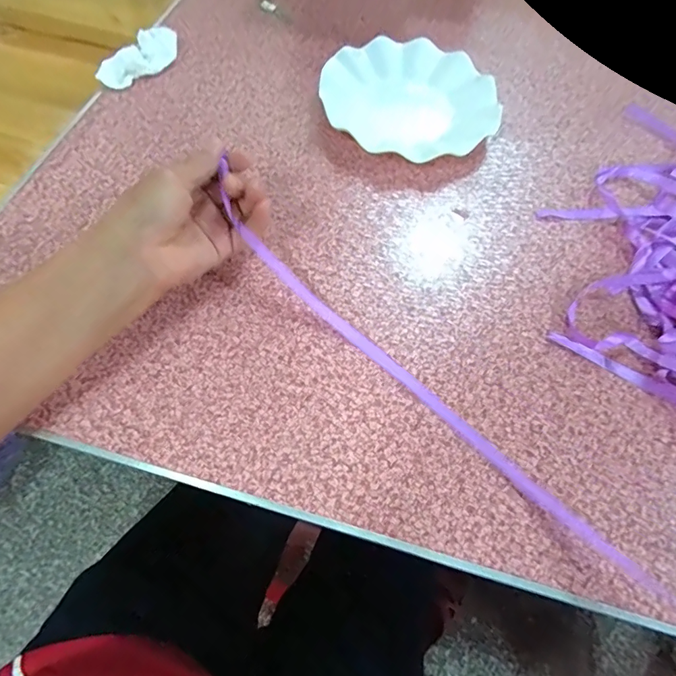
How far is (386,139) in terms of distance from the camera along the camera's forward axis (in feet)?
1.40

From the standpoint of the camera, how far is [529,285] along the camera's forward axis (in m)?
0.38

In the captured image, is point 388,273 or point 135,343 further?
point 388,273

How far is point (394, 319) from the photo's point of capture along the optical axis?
357 millimetres

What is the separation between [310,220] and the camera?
396 millimetres

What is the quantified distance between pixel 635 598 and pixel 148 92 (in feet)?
1.97

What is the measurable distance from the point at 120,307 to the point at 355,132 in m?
0.28

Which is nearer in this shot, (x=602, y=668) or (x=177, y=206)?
(x=177, y=206)

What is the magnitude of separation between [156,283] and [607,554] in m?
0.35

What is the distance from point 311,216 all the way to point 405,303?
12.0cm

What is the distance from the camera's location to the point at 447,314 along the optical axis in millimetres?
362

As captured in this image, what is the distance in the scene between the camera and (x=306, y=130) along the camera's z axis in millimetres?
449

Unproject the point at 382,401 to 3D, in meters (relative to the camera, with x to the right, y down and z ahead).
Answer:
(0.033, 0.047, 0.325)

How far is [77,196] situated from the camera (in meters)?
0.39

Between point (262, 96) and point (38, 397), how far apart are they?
369 mm

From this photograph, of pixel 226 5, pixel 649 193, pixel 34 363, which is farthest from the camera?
pixel 226 5

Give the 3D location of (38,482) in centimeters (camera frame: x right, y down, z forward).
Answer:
(-66.0, 31.9, 95.5)

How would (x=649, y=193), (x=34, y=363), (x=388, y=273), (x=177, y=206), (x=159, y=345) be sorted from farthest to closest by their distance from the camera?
(x=649, y=193) → (x=388, y=273) → (x=159, y=345) → (x=177, y=206) → (x=34, y=363)

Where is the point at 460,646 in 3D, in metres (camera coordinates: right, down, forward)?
(0.247, 0.623, 0.874)

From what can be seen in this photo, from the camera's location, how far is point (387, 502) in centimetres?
29.1

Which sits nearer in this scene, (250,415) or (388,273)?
(250,415)

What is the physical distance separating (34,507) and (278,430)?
36.21 inches

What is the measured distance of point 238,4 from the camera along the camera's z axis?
538 mm
